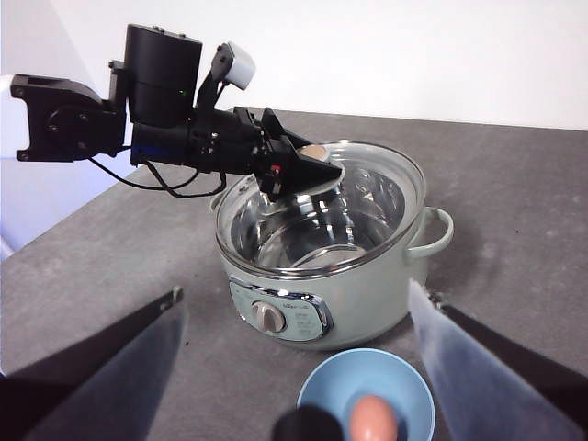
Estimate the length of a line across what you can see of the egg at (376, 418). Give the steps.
Physical size ≈ 4.2 cm
Opposite edges: (349, 418), (395, 418)
Apparent size = 395 - 349 = 46 px
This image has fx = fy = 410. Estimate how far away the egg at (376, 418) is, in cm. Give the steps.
Distance from the camera = focal length * physical size / apparent size = 410 * 4.2 / 46 = 37.4 cm
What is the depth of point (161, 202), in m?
0.81
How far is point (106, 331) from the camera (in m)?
0.10
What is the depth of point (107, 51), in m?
1.22
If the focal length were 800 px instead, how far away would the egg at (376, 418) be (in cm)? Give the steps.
Distance from the camera = focal length * physical size / apparent size = 800 * 4.2 / 46 = 73.0 cm
